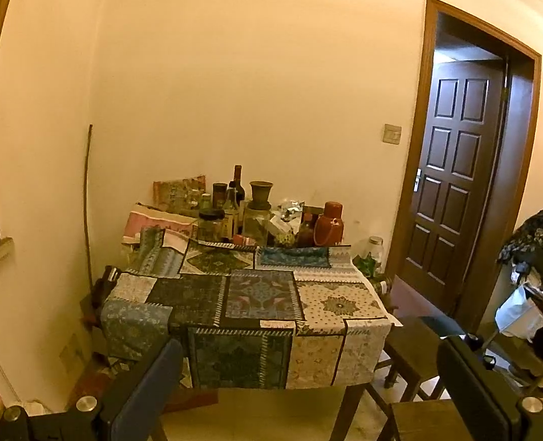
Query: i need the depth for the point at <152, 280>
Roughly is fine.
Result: Relative to the camera, the point at <152, 280> sits at a depth of 79 centimeters.
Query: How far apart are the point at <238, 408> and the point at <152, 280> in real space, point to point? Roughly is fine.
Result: The straight-line distance between the point at <238, 408> and the point at <152, 280> is 71 centimeters.
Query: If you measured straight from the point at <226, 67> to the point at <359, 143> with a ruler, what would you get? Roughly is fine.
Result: The segment joining the point at <226, 67> and the point at <359, 143> has a length of 63 centimeters.
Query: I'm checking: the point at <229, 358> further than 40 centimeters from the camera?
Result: yes
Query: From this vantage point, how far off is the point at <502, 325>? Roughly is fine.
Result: The point at <502, 325> is at a depth of 117 centimeters.
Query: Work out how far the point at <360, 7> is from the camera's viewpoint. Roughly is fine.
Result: The range from the camera to the point at <360, 7> is 105 centimeters.
